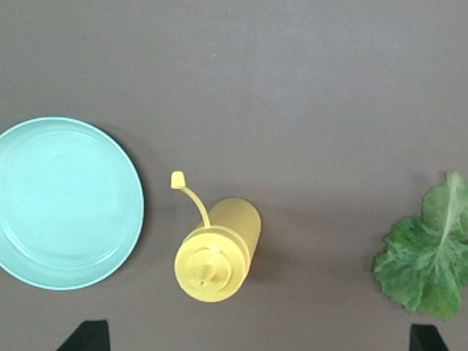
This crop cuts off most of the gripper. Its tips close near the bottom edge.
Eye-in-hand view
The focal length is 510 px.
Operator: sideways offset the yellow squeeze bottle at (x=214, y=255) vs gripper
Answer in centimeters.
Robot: 5.7 cm left.
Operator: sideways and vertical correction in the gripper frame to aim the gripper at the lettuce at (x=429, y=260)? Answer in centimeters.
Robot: 16.3 cm right, 11.2 cm down.
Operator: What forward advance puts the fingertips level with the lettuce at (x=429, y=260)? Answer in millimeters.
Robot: 404 mm.
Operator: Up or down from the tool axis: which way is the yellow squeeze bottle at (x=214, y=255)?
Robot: Down.
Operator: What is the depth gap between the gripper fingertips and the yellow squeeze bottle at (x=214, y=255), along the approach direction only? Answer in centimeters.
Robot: 25.7 cm.
